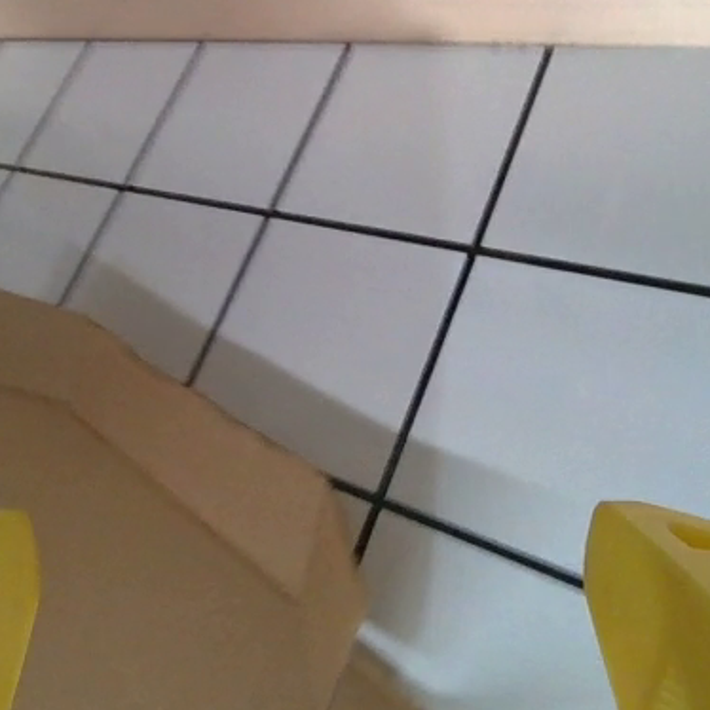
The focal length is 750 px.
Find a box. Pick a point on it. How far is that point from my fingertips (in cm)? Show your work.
Where the fingertips would meet: at (308, 546), depth ≈ 9.3 cm
Box: at (202, 585), depth ≈ 27.4 cm
Ahead = object depth − fingertip depth = 27.4 − 9.3 = 18.1 cm
Right of the fingertips ≈ -3.5 cm
Down from the fingertips ≈ 8.1 cm
Distance = √(ahead² + right² + down²) = √(18.1² + (-3.5)² + 8.1²) = 20.1 cm
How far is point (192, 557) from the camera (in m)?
0.281
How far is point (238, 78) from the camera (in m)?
0.398
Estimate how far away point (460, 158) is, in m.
0.308
